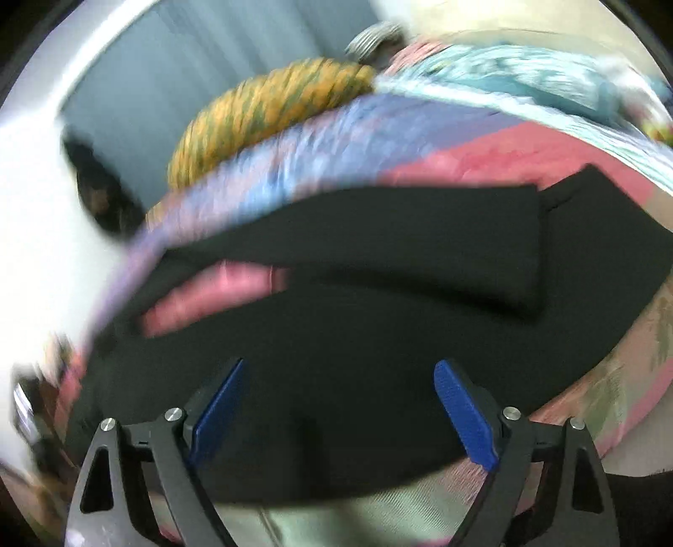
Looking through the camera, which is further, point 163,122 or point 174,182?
point 163,122

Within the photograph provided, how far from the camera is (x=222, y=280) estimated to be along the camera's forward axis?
0.27 metres

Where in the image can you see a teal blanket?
(526, 71)

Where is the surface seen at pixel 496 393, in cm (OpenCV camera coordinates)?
(7.6, 5.1, 10.3)

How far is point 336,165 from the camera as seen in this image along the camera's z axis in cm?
38.6

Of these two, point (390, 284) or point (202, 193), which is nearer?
point (390, 284)

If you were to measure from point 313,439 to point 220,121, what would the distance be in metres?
1.06

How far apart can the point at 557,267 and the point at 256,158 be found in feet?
2.59

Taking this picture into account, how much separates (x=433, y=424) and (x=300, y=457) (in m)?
0.07

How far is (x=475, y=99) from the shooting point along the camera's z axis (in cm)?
39.4

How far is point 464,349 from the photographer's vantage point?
123 millimetres

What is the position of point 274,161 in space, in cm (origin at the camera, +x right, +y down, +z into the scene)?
(-16.7, -31.8, 57.8)

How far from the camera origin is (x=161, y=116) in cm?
154.5

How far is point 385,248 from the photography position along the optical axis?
0.18 metres

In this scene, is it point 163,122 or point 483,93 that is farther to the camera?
point 163,122

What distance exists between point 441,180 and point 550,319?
182mm

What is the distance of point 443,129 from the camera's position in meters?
0.34

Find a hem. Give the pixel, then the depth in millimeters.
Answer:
[536,248], 128 millimeters

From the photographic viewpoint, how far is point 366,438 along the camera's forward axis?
112 millimetres
